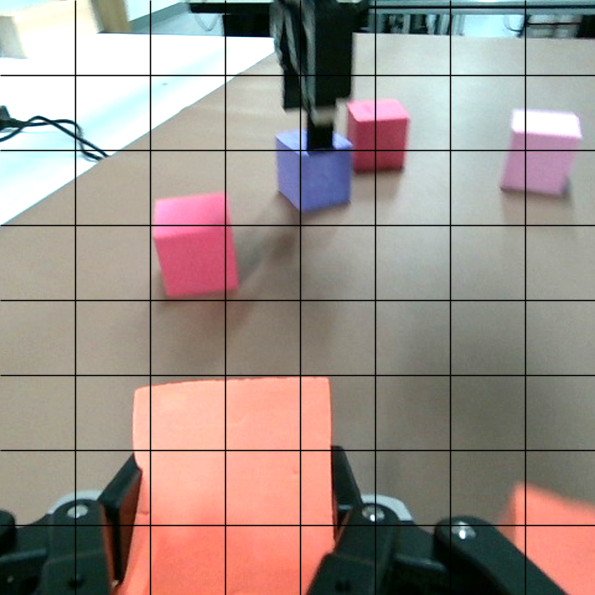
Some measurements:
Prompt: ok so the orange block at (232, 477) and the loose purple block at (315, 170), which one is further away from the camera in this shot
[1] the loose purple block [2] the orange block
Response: [1]

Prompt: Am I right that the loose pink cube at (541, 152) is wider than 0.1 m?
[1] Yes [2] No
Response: [2]

